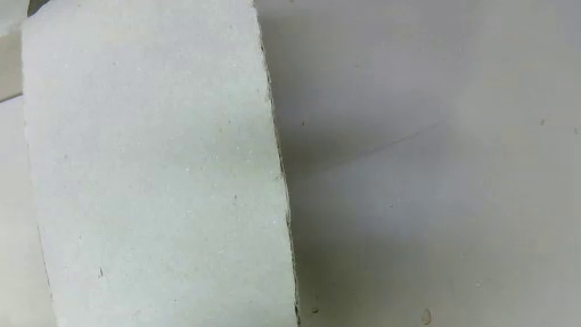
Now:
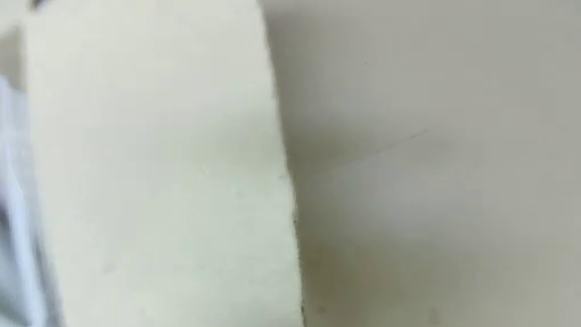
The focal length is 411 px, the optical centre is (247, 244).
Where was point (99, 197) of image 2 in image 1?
[94, 199]
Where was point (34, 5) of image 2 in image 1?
[31, 10]
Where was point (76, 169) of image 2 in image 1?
[71, 171]
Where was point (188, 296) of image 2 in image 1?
[183, 297]
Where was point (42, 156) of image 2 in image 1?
[37, 158]
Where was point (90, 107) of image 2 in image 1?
[85, 110]
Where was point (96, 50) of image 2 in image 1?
[90, 53]
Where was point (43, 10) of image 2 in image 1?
[38, 13]
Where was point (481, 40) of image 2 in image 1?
[475, 40]
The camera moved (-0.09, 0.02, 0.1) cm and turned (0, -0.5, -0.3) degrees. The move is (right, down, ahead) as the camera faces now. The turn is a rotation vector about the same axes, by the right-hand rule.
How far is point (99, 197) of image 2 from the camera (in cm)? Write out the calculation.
Match in image 1: (94, 199)
Lens distortion: too large to triangulate
Estimated depth ~ 15.6 cm
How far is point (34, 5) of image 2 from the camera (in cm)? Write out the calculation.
Match in image 1: (31, 10)
Lens distortion: too large to triangulate
Estimated depth ~ 17.0 cm
